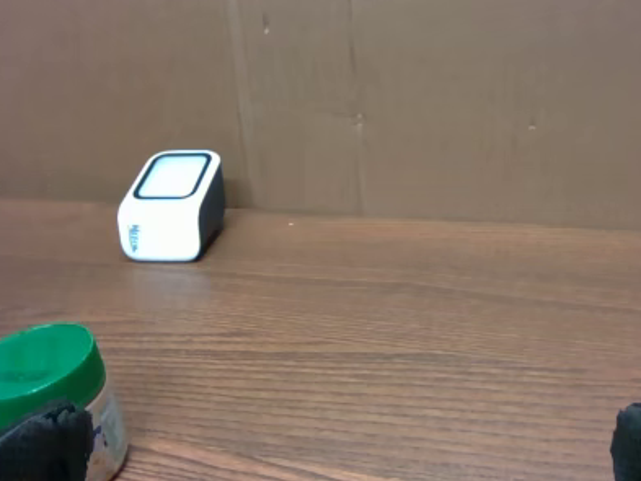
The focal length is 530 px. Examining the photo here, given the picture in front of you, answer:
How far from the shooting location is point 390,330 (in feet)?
1.432

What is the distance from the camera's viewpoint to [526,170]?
1.876 feet

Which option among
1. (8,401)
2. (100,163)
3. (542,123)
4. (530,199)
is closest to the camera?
(8,401)

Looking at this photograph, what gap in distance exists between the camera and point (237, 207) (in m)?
0.715

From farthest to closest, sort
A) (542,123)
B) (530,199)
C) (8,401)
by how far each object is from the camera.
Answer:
(530,199), (542,123), (8,401)

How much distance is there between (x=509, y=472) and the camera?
299mm

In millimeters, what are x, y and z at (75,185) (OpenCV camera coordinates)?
(-357, -82, 803)

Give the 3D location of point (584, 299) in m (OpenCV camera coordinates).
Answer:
(0.234, 0.052, 0.450)

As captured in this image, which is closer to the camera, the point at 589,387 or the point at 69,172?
the point at 589,387

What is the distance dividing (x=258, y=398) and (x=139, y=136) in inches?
18.53

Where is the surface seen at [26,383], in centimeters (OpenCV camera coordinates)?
(-14.8, 7.3, 28.0)

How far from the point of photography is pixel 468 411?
34.5 cm

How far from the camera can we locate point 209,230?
60.0cm

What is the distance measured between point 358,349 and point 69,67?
0.562 metres

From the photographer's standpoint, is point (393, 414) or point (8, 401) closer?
point (8, 401)

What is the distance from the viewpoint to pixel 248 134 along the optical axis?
26.12 inches

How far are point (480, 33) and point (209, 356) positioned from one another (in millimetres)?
406

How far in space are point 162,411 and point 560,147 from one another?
462mm

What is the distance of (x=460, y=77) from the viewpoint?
552 mm

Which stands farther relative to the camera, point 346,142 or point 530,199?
point 346,142

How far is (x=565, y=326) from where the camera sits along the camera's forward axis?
16.40 inches

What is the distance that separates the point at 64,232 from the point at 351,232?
360 millimetres

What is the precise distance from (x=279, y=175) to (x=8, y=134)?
0.433m
